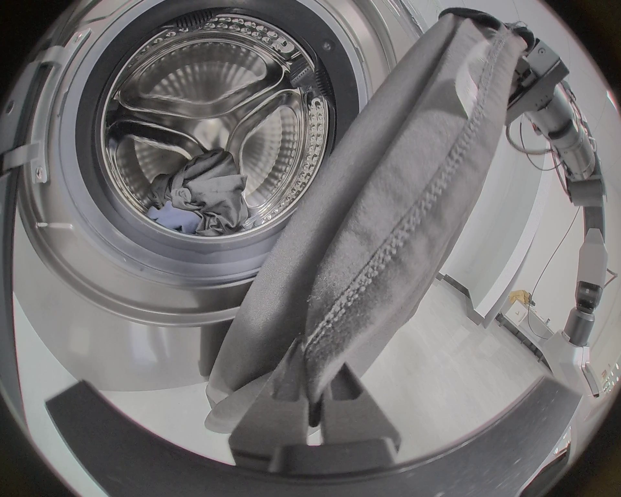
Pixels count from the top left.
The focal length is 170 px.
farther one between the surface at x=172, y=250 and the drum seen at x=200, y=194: The drum seen at x=200, y=194
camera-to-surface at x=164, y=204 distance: 206 mm
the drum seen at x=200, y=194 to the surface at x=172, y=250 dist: 92 mm
